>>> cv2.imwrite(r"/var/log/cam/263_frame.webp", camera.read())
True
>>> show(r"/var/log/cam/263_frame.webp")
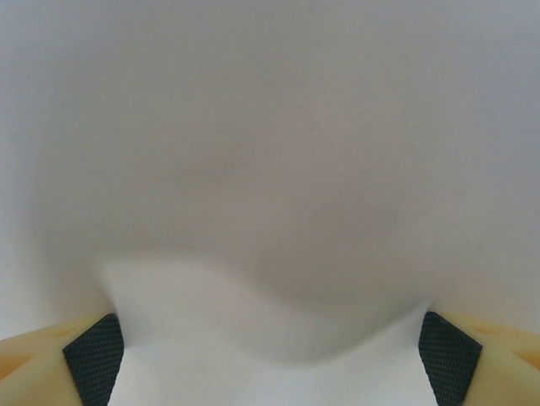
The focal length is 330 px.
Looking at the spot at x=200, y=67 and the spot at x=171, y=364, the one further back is the spot at x=171, y=364.
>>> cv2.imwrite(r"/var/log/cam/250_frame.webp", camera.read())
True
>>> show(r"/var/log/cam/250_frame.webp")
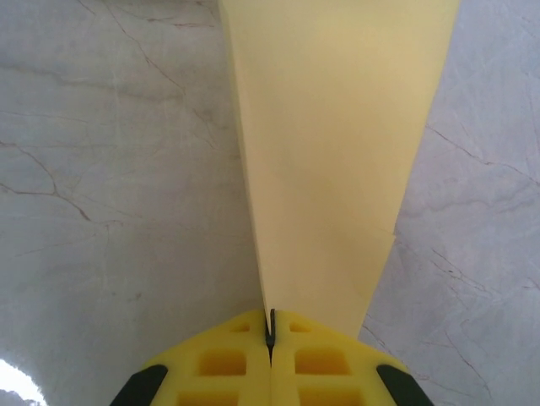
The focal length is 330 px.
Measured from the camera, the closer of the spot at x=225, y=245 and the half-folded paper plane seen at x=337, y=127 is the spot at x=225, y=245.
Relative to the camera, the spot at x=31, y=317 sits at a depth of 87 millimetres.
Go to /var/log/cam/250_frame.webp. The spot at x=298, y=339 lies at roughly 72 millimetres from the camera.
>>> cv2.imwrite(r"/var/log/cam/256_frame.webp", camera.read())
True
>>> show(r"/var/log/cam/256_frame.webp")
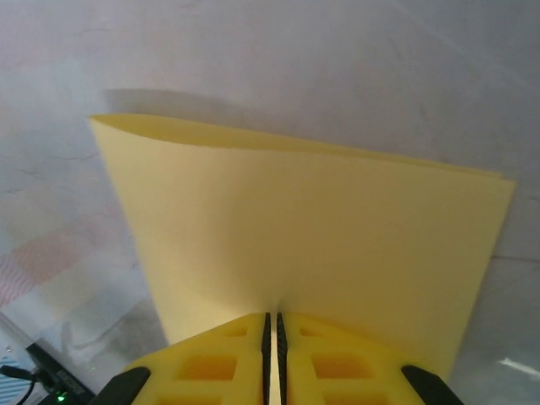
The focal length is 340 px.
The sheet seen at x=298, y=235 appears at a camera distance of 75 millimetres.
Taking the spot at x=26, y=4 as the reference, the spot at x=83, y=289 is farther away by 96 millimetres.
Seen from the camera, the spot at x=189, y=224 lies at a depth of 94 millimetres.
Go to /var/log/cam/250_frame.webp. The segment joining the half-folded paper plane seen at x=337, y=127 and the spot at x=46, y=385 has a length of 122 millimetres.
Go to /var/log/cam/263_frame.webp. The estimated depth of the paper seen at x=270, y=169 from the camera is 76 millimetres.
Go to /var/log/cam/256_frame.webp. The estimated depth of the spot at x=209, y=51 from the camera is 69 millimetres.
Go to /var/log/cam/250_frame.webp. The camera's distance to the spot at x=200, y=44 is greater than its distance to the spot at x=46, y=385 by 27 millimetres.
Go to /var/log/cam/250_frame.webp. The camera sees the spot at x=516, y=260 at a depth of 144 millimetres.
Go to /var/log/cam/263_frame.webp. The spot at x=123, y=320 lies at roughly 91 millimetres from the camera.
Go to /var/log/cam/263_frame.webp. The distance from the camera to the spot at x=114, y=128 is 72 millimetres.
